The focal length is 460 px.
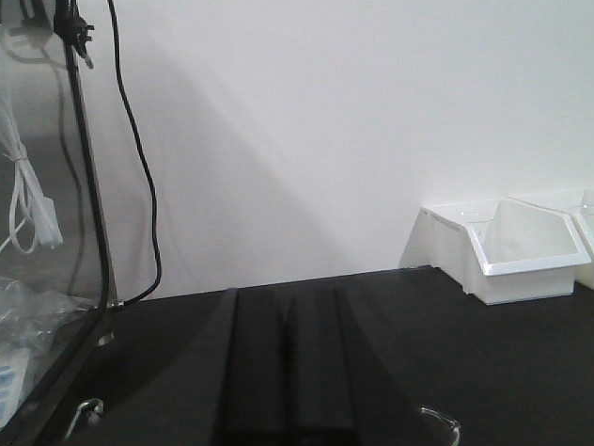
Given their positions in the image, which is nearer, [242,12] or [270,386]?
[270,386]

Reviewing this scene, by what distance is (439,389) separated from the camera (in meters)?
0.49

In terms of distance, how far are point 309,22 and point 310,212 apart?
329 mm

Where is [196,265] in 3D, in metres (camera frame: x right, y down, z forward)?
(-0.181, 0.077, 0.838)

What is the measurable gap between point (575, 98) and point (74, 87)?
83.8cm

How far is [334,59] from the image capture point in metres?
0.80

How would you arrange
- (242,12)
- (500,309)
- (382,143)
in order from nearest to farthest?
(500,309)
(242,12)
(382,143)

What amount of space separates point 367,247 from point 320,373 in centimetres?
79.2

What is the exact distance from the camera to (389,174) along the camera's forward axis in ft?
2.77

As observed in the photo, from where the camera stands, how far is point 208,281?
84.6cm

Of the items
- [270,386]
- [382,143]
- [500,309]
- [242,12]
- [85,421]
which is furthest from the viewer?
[382,143]

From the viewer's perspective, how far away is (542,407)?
450 mm

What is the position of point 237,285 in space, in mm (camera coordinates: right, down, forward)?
(-110, 115, 861)

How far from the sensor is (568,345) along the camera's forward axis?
1.822 feet

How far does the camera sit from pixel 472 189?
863mm

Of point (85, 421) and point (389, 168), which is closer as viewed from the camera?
point (85, 421)

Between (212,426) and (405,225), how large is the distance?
0.83 m

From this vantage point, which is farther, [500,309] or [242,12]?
[242,12]

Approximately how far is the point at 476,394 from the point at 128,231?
1.981 ft

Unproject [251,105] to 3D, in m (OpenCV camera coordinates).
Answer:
(-0.080, -0.204, 0.800)

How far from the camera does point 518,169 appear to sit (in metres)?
0.86

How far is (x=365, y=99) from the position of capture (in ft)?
2.67

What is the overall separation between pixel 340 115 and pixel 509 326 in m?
0.43
